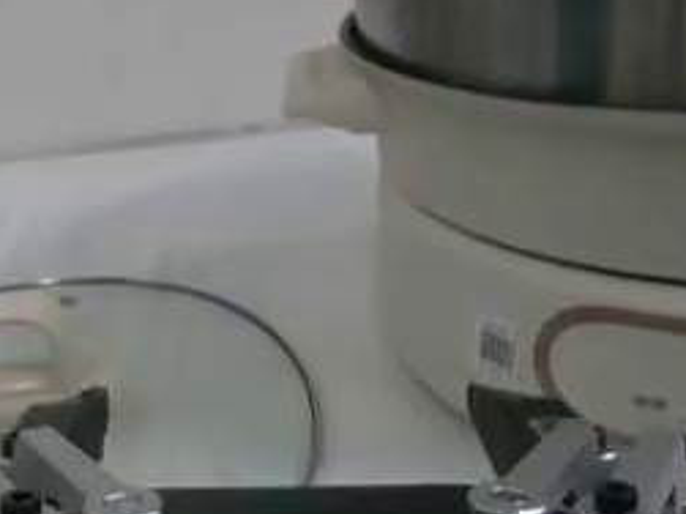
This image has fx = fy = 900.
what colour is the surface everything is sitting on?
White
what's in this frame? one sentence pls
A gripper's two fingers are at the bottom of the view, over a white surface with a round glass lid on the left and a pale electric cooker with a metal pot or insert on the right.
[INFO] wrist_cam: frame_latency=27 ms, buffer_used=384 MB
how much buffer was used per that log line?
384 MB
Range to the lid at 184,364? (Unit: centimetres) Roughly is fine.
About 43 cm
